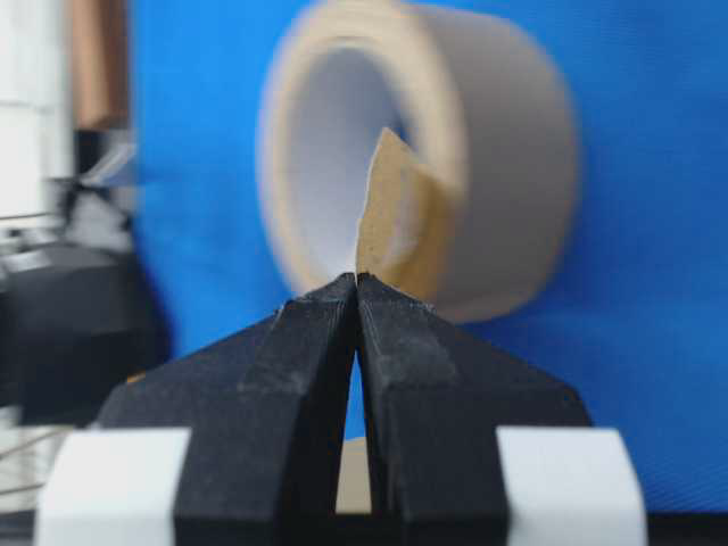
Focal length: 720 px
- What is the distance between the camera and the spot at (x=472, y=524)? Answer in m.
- 0.061 metres.
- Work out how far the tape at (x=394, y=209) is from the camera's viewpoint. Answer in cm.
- 17.9 centimetres.
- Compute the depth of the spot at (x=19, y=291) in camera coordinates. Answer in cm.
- 44.9 centimetres.
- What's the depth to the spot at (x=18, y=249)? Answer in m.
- 0.532 metres.
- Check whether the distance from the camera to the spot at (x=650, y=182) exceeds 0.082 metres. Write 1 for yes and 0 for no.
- 1
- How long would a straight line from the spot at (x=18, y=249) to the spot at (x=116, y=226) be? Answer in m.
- 0.109 metres.
